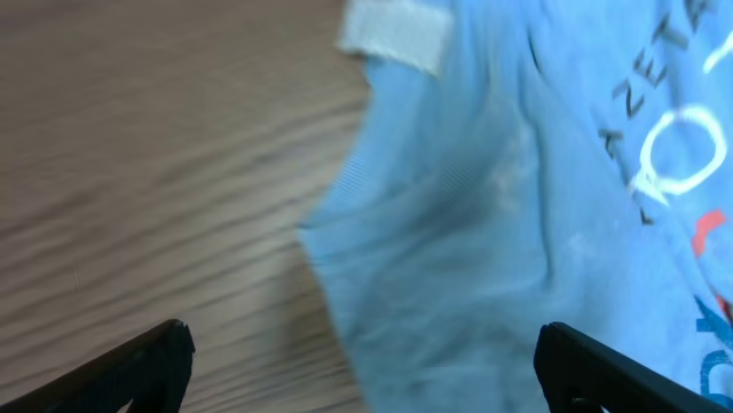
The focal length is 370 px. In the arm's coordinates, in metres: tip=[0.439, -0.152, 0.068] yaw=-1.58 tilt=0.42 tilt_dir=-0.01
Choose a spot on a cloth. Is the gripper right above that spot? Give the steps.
Cloth: pixel (525, 208)
Spot straight below the gripper: (363, 282)
Error right in the image ≈ 0.071 m
Error up in the image ≈ 0.034 m
Image right, in the arm's axes = (cos(yaw), sin(yaw)) = (cos(-1.58), sin(-1.58)) = (-0.009, -1.000)
Image up, in the arm's axes = (-sin(yaw), cos(yaw)) = (1.000, -0.009)
Move = error right * image right + error up * image up = 0.071 * (-0.009, -1.000) + 0.034 * (1.000, -0.009) = (0.033, -0.071) m
Target = tip + move = (0.439, -0.152) + (0.033, -0.071) = (0.472, -0.223) m
Length of the move = sqrt(0.033^2 + (-0.071)^2) = 0.078 m
Lined up (within 0.02 m)? 0.078 >= 0.02, so no
